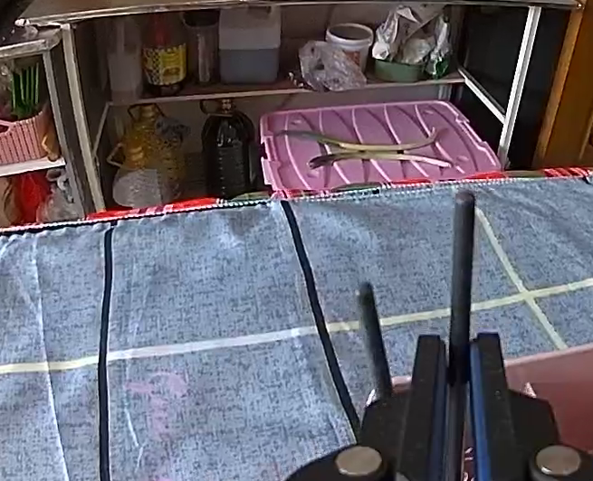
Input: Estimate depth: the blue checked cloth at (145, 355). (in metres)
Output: About 0.4 meters.
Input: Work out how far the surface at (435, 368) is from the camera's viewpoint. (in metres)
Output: About 0.1 meters.
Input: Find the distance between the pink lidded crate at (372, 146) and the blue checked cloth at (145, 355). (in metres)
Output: About 1.0 meters.
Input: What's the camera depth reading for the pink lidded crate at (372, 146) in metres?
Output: About 1.3 meters.
